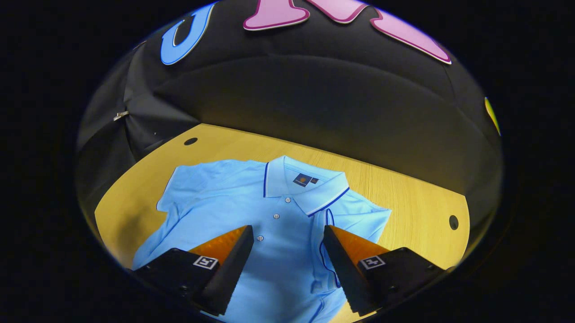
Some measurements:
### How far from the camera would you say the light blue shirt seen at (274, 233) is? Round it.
I'd estimate 19 centimeters.

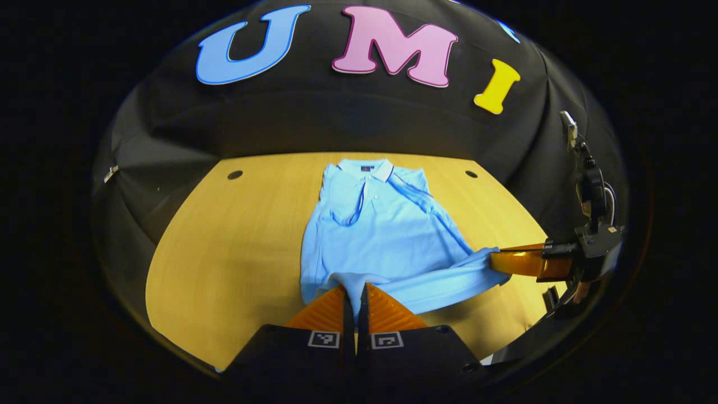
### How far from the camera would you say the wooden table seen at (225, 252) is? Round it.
I'd estimate 27 centimeters.

